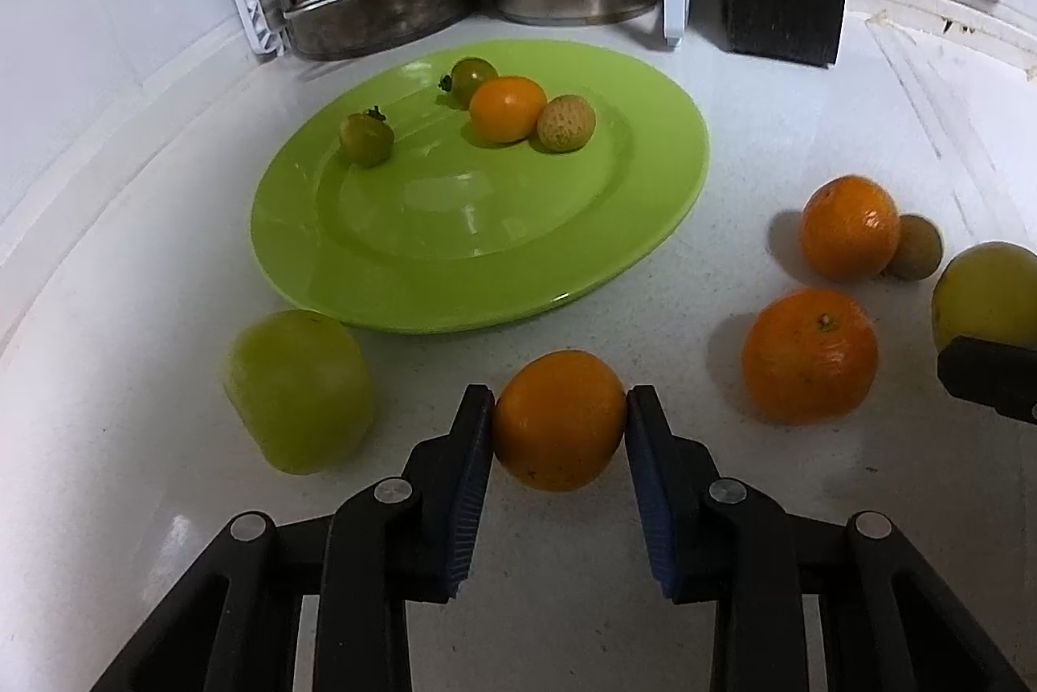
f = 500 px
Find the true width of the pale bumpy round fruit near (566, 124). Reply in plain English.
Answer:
The pale bumpy round fruit near (566, 124) is roughly 0.027 m across.
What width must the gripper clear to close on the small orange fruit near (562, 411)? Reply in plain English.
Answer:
To grasp the small orange fruit near (562, 411), the gripper must open about 0.029 m.
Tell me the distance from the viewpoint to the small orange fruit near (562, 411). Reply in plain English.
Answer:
The small orange fruit near (562, 411) sits 0.106 m from the camera.
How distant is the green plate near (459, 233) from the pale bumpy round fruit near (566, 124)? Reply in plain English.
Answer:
The green plate near (459, 233) lies at a distance from the pale bumpy round fruit near (566, 124) of about 0.070 m.
